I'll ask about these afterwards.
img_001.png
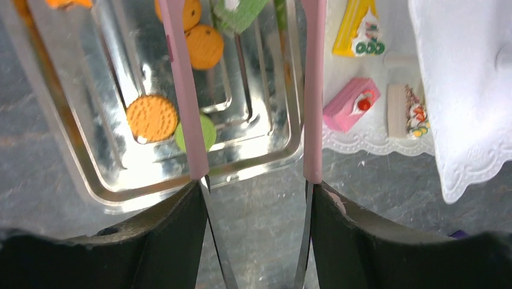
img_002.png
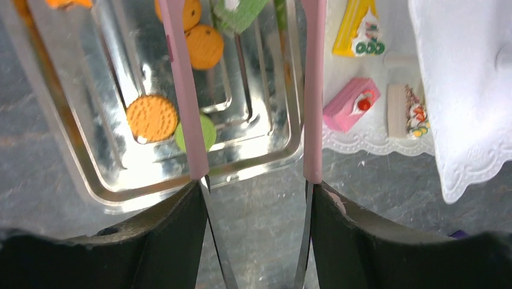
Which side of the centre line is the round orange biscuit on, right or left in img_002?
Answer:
left
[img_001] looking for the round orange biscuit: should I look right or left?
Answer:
left
